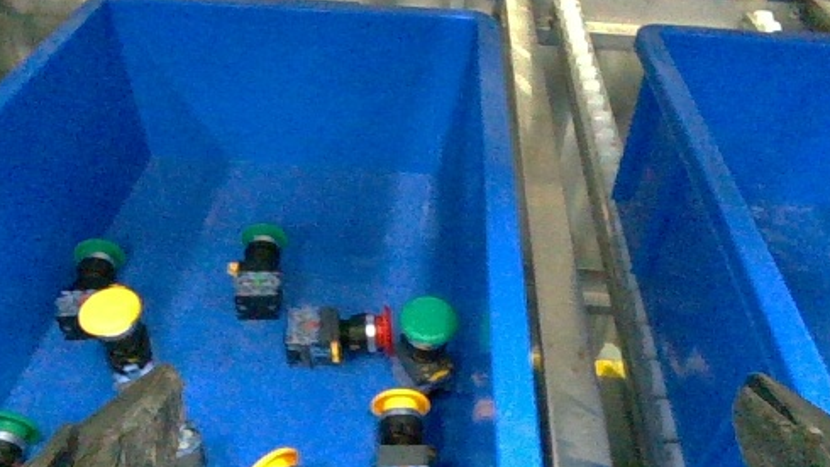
Prompt: Distance from the jaw tips to the yellow button near (110,312) along the approach axis (m)?
Response: Counting only the direction the gripper points, the yellow button near (110,312) is ahead of the jaw tips by 0.280m.

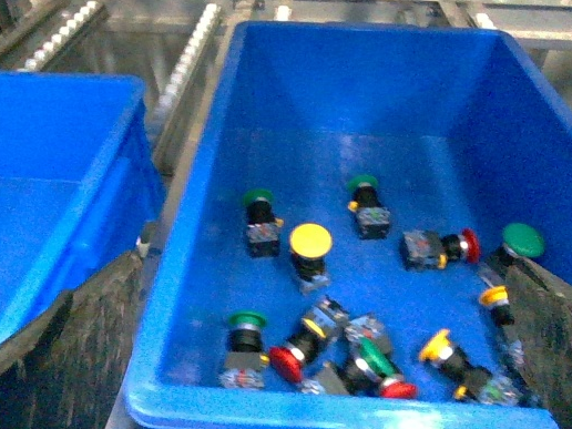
Prompt: Distance from the jaw tips to the yellow button near (312,241) along the approach axis (m)?
Response: Counting only the direction the gripper points, the yellow button near (312,241) is ahead of the jaw tips by 0.262m.

